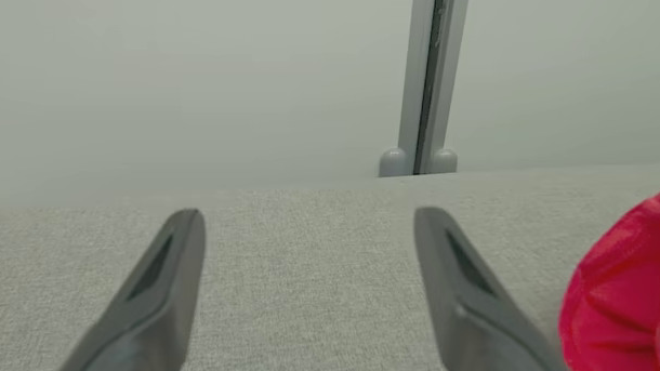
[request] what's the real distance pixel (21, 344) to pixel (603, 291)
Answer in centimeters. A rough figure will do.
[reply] About 30 cm.
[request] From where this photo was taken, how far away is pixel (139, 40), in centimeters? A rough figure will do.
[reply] Around 66 cm.
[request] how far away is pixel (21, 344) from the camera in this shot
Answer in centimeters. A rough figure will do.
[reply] 27 cm from the camera.
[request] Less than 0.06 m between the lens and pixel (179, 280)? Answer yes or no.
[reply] No.
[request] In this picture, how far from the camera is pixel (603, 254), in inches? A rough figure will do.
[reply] 10 in, roughly.
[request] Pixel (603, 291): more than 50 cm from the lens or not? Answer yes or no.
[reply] No.
